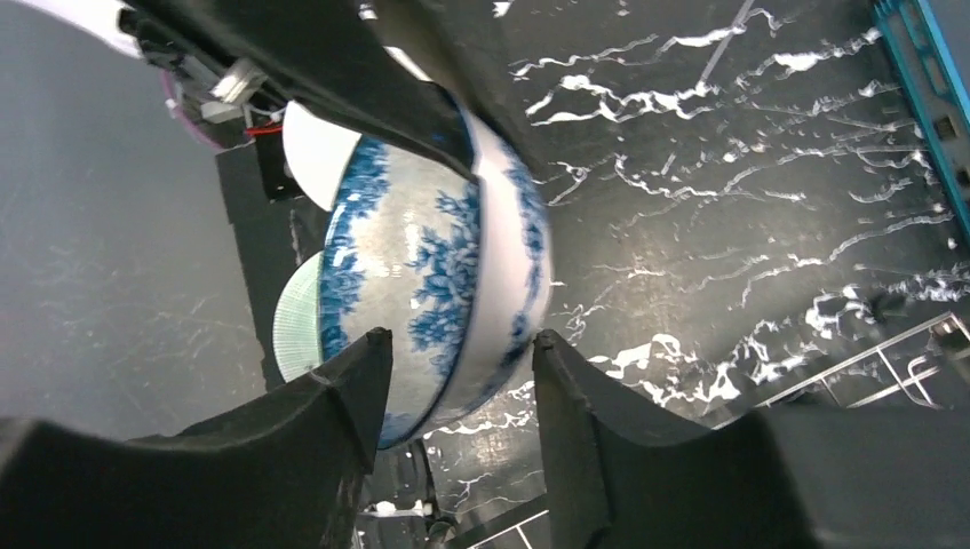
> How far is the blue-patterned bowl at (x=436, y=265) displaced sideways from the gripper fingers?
1.2 cm to the left
